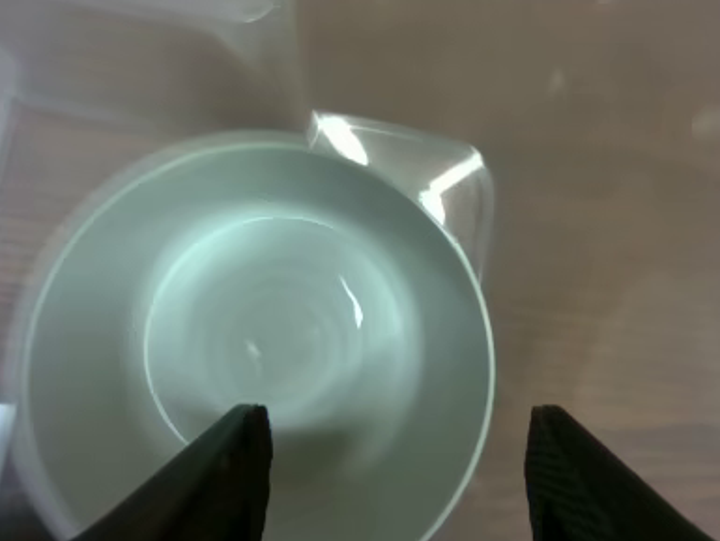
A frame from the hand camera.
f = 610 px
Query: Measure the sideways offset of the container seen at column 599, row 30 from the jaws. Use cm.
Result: 8.5 centimetres to the right, approximately.
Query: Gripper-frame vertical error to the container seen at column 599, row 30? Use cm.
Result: Move the gripper 3.9 centimetres up.
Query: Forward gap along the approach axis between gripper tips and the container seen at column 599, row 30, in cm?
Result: Roughly 18.4 centimetres.
